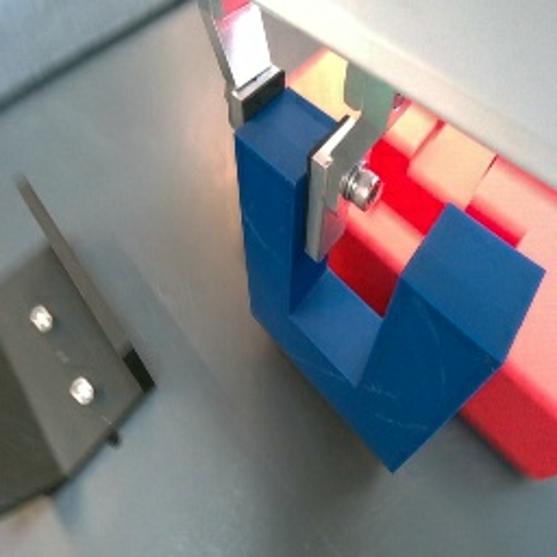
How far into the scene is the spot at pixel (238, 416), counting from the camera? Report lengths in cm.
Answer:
20.1 cm
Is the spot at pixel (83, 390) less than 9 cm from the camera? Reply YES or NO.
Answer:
NO
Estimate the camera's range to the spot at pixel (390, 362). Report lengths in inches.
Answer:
4.7 in
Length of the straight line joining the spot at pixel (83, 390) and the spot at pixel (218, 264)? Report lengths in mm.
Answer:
103 mm
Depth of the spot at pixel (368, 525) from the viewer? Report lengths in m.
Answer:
0.179 m
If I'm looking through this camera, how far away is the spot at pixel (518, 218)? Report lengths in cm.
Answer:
19.5 cm
